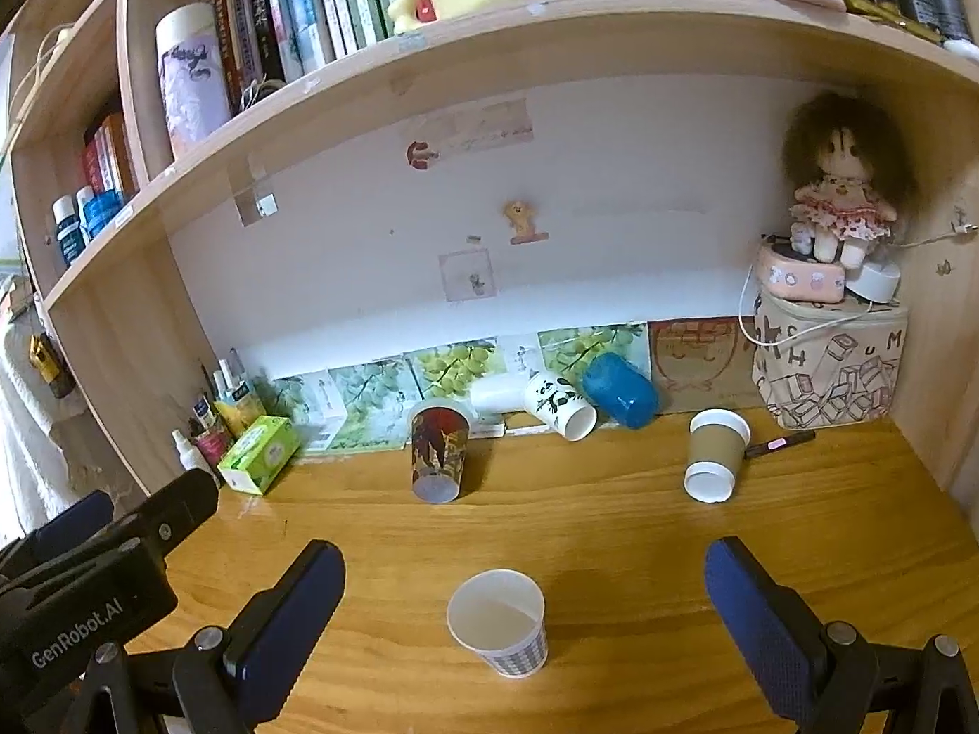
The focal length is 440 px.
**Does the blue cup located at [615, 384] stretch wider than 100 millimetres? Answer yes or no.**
no

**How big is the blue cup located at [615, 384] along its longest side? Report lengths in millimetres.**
112 millimetres

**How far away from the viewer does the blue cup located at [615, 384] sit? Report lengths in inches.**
21.8 inches

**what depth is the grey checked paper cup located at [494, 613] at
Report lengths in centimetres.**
29.3 centimetres

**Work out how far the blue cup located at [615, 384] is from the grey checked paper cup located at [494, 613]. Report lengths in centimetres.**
34.8 centimetres

